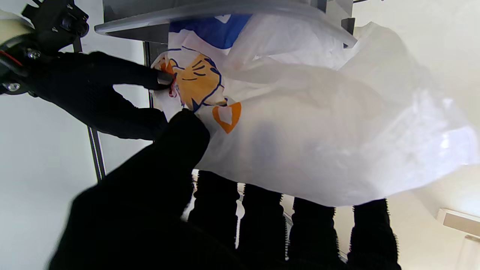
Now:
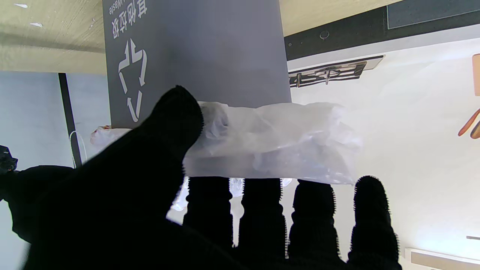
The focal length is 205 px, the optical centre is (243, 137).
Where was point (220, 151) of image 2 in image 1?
moved
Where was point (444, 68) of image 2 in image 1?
out of view
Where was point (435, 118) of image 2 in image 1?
out of view
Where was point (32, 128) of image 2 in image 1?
hidden
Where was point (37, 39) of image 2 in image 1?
out of view
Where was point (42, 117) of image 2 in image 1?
hidden
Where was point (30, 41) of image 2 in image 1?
out of view
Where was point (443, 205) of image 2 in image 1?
out of view
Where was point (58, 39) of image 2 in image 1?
out of view
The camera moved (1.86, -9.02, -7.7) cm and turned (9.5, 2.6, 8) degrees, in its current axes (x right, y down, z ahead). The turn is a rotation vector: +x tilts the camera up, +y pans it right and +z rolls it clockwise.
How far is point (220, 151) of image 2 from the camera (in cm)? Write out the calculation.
In image 1: it moved, so can't triangulate
Estimated depth ≈ 10.2 cm
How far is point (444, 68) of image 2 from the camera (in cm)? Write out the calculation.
In image 1: out of view, so can't triangulate
Estimated depth ≈ 38.9 cm
